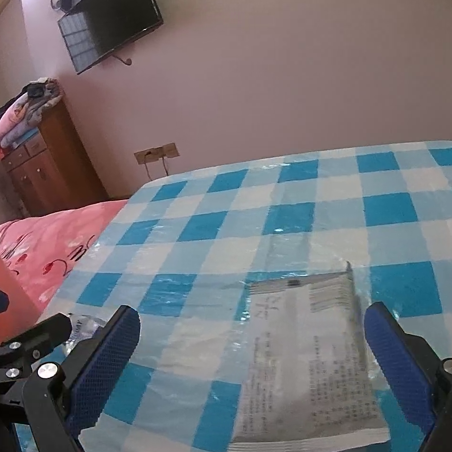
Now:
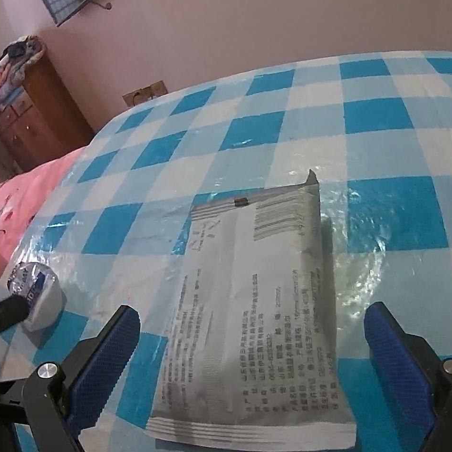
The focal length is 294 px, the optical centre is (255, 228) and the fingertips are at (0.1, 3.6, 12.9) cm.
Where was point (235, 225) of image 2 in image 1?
[295, 301]
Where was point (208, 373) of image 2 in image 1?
[285, 404]
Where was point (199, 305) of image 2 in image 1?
[272, 358]
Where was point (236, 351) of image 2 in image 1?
[307, 386]
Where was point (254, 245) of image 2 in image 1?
[312, 316]
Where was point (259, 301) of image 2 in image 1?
[320, 353]
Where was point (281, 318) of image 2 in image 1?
[338, 363]
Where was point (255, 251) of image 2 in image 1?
[313, 320]
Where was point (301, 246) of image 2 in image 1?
[347, 317]
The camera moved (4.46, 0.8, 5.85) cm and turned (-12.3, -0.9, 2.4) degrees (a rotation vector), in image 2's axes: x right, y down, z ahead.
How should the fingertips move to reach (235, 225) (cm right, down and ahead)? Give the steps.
In image 1: (295, 301)
Lens distortion: small
Without the rotation = (295, 301) rotated by (12.3, 0.9, -2.4) degrees = (300, 235)
Shift in x = 300 - 235 = 65 px
Pixels from centre = 300 - 255 = 45 px
Depth = (focal length * move right - pixels from centre * move ahead) / shift = (294 * 4.46 - 45 * 5.85) / 65 = (1311.24 - 263.25) / 65 = 1047.99 / 65 = 16.1 cm
Right of the camera = (x - centre x) * depth / focal length = (235 - 255) * 16.1 / 294 = -1.1 cm
Down from the camera = (y - centre y) * depth / focal length = (225 - 228) * 16.1 / 294 = -0.2 cm
From the fingertips = (right, down, depth) - fingertips = (-1.1, -0.2, 16.1) - (0.1, 3.6, 12.9) = (-1.2, -3.8, 3.2) cm
If I closed now, would that point be between the fingertips? no
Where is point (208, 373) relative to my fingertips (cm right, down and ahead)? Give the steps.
In image 1: (285, 404)
Lens distortion: too large to triangulate
Depth ≈ 11.3 cm
Right of the camera ≈ -2.0 cm
Down from the camera ≈ 6.2 cm
From the fingertips = (right, down, depth) - fingertips = (-2.0, 6.2, 11.3) - (0.1, 3.6, 12.9) = (-2.1, 2.6, -1.6) cm
If I closed now, would that point be between the fingertips? no
